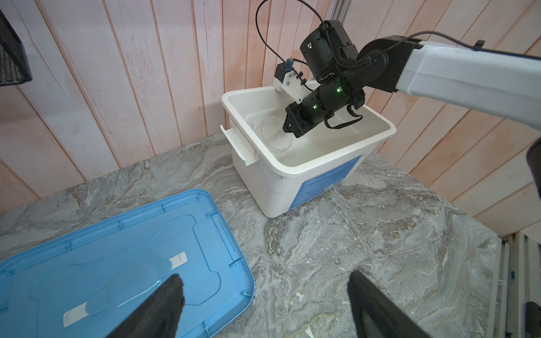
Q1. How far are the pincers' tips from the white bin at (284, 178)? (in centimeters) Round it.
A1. About 20 centimetres

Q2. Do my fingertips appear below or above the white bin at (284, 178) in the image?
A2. Below

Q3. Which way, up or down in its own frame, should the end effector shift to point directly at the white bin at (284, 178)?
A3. Down

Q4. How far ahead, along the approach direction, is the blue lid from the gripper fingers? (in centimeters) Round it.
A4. About 13 centimetres

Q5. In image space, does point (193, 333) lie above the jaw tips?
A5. No

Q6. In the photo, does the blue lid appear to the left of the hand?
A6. Yes

